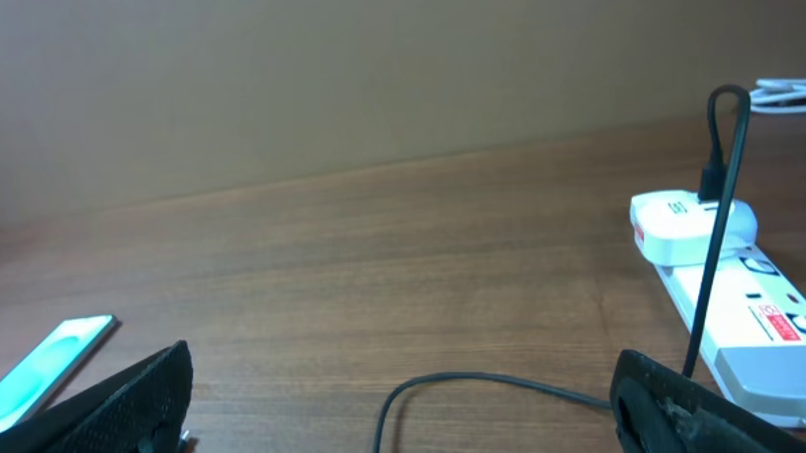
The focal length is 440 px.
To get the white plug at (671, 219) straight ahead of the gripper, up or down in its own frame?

Move the gripper down.

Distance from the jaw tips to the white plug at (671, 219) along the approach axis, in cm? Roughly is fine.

20 cm along the approach axis.

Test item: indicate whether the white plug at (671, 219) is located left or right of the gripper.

I'd say right.

